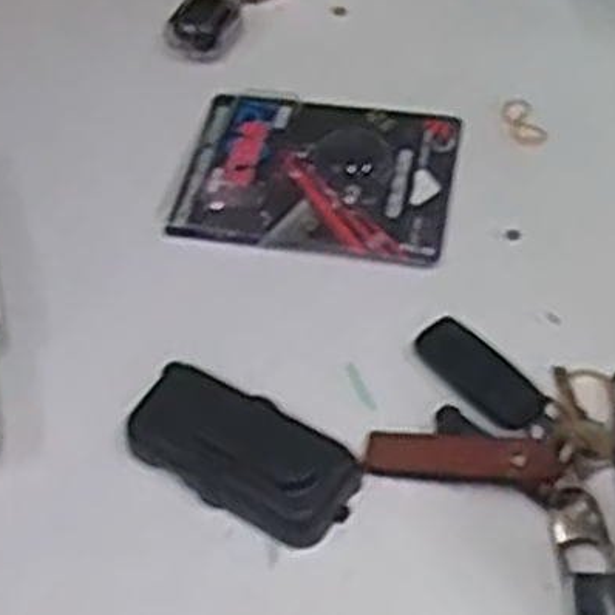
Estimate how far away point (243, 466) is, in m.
0.509
